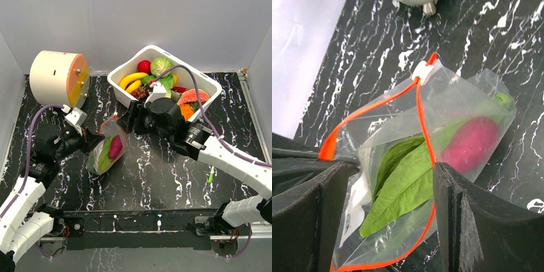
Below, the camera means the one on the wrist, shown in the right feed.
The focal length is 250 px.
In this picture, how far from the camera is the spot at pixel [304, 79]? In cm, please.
64.3 cm.

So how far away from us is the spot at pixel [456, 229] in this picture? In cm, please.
9.0 cm.

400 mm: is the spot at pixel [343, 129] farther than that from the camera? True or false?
False.

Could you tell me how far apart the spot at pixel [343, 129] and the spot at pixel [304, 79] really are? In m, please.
0.521 m.

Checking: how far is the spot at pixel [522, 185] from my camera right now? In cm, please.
33.8 cm.

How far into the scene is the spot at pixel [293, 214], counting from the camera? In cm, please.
7.2 cm.

